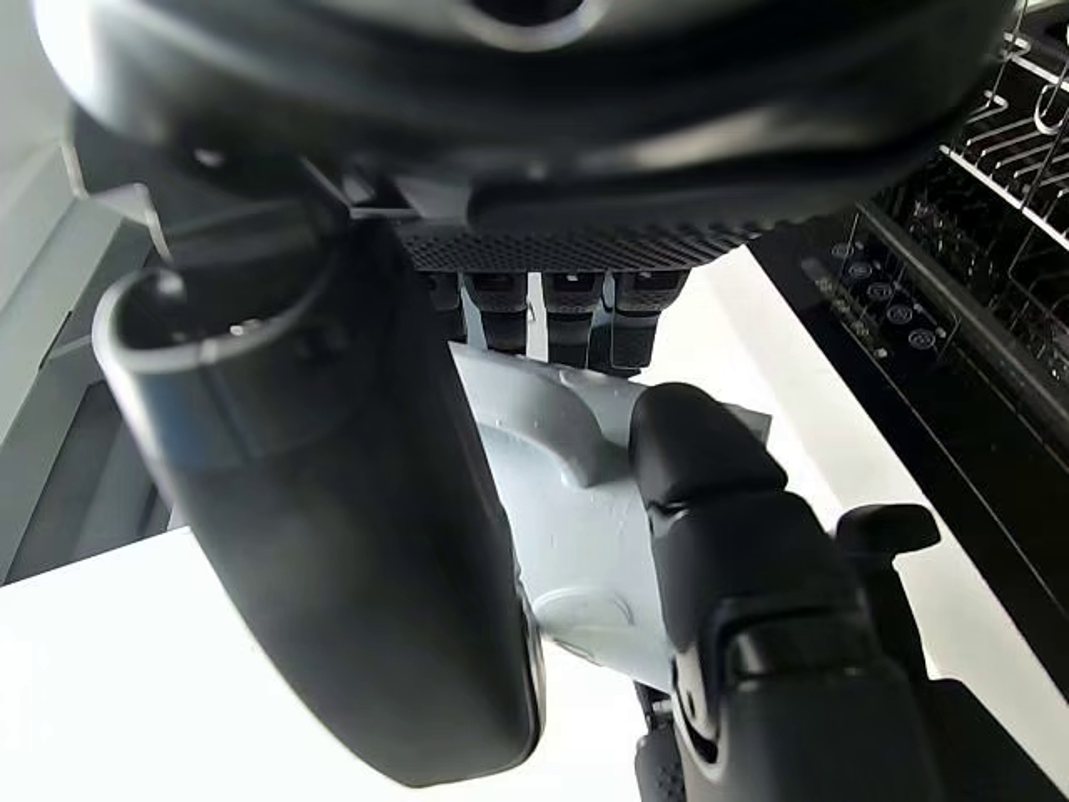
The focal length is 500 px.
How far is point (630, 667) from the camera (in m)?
0.110
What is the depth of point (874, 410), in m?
0.335
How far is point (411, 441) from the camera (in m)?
0.056
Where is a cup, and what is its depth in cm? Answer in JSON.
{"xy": [587, 502], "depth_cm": 10.1}
